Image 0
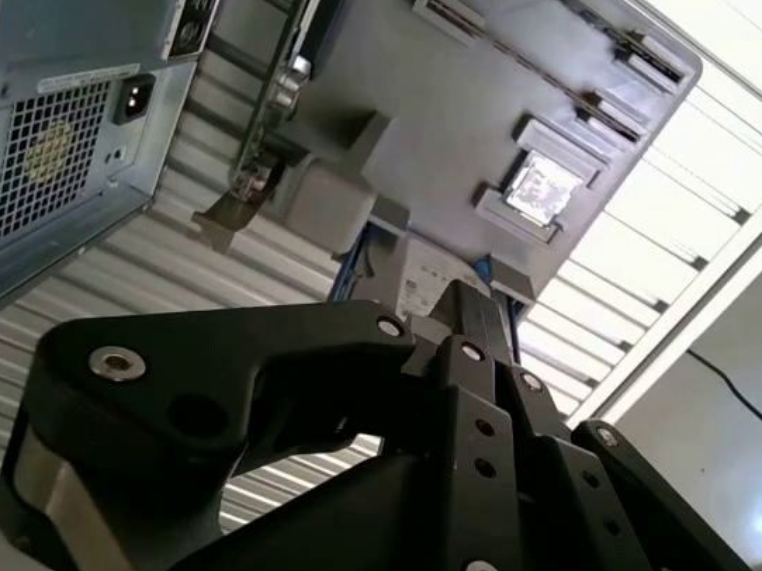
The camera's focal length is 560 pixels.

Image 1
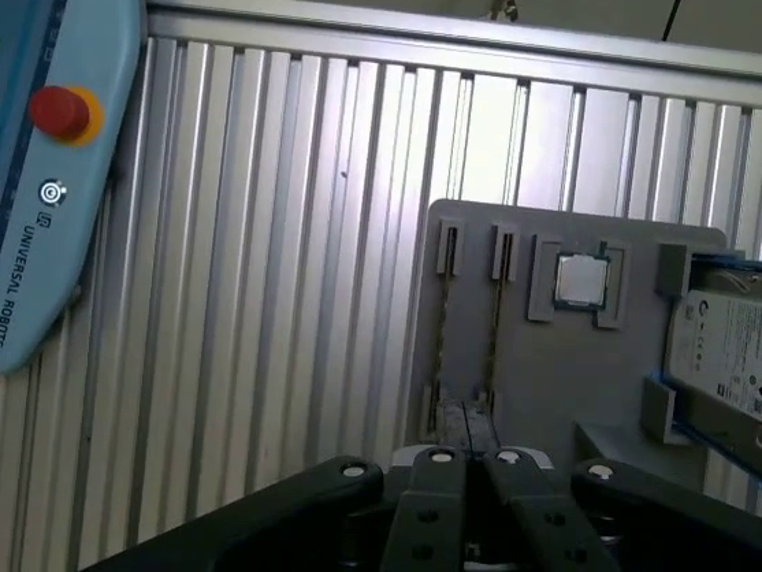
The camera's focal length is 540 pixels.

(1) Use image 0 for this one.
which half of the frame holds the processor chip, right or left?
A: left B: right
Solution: B: right
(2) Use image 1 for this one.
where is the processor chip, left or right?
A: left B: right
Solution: B: right
